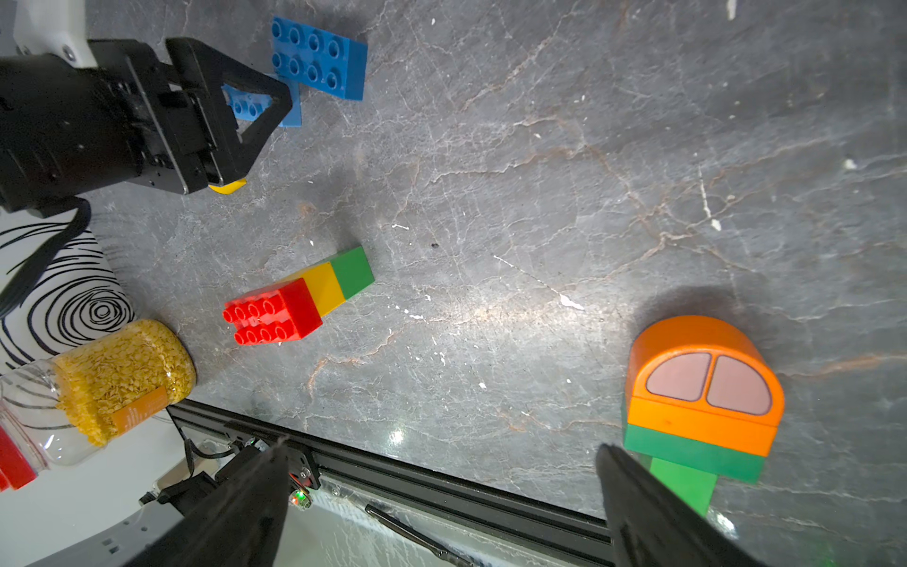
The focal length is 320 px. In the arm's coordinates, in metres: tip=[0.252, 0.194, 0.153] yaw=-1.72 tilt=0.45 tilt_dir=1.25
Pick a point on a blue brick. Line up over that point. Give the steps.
Blue brick: at (316, 57)
Spot straight below the gripper: (538, 284)
Offset right in the picture ≈ -0.153 m
Offset up in the picture ≈ 0.130 m
Picture right, in the arm's axes = (cos(yaw), sin(yaw)) = (cos(-1.72), sin(-1.72)) = (-0.149, -0.989)
Picture up, in the arm's axes = (-sin(yaw), cos(yaw)) = (0.989, -0.149)
Move = offset right × picture right + offset up × picture up = -0.153 × (-0.149, -0.989) + 0.130 × (0.989, -0.149) = (0.151, 0.132) m
New position = tip + move = (0.252, 0.194) + (0.151, 0.132) = (0.403, 0.326) m
Distance to move = √(0.151² + 0.132²) = 0.201 m
Lined up before the move (within 0.02 m)? 0.201 ≥ 0.02, so no
